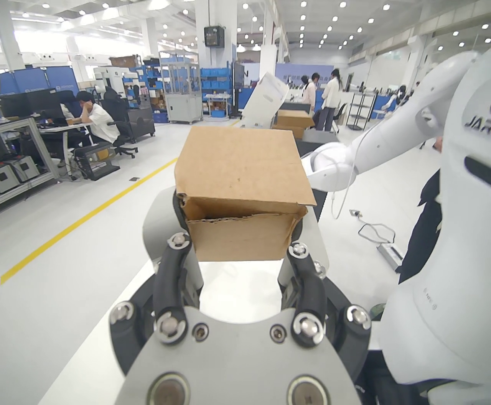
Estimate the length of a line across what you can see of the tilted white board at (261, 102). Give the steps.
Physical size: about 20.0 cm
Endpoints: (249, 97), (277, 110)
Size in pixels = sqrt((277 - 249)^2 + (110 - 97)^2) = 31 px
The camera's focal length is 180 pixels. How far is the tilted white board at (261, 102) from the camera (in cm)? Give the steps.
Distance = focal length * physical size / size in pixels = 180 * 20.0 / 31 = 116.1 cm
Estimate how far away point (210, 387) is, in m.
0.047
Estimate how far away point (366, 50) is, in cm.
603.0
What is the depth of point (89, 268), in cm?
137.2
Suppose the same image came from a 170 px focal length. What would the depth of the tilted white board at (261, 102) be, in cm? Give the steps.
Distance = focal length * physical size / size in pixels = 170 * 20.0 / 31 = 109.7 cm
